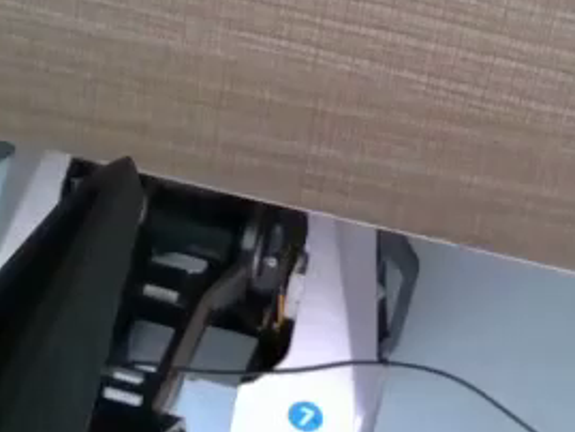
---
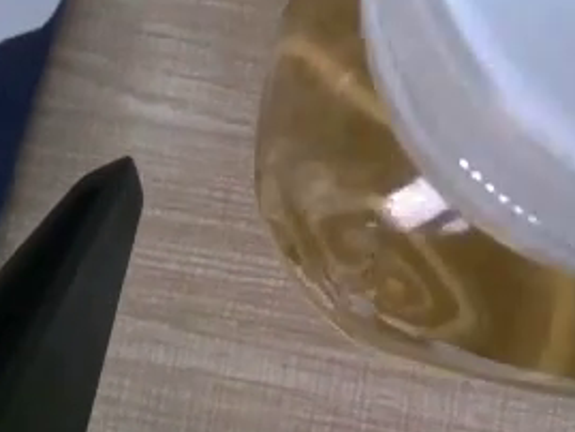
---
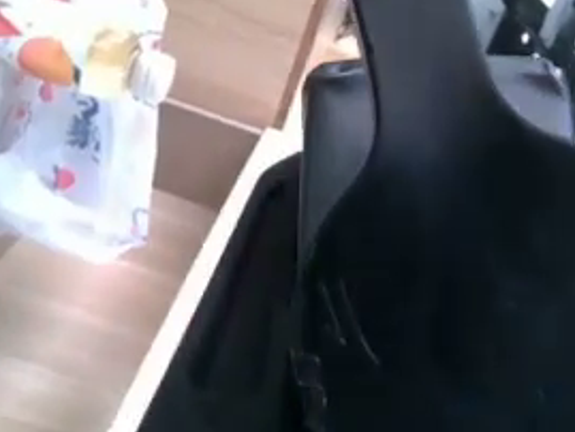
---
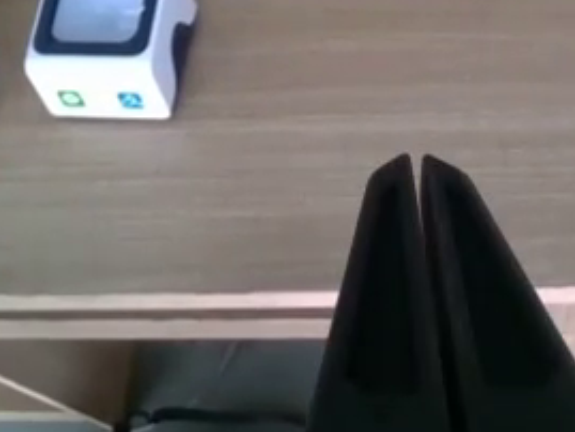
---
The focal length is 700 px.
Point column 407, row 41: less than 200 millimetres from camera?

No.

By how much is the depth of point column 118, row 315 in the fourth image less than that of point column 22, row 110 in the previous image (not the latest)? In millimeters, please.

170 millimetres.

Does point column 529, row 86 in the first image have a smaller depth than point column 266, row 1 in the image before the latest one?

Yes.

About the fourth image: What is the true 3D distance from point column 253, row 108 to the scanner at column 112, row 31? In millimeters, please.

110 millimetres.

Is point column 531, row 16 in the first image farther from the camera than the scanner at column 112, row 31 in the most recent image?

No.

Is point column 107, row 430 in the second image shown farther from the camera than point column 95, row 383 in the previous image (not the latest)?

No.

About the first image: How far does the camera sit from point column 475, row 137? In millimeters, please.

271 millimetres.

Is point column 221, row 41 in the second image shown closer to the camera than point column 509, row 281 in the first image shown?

Yes.

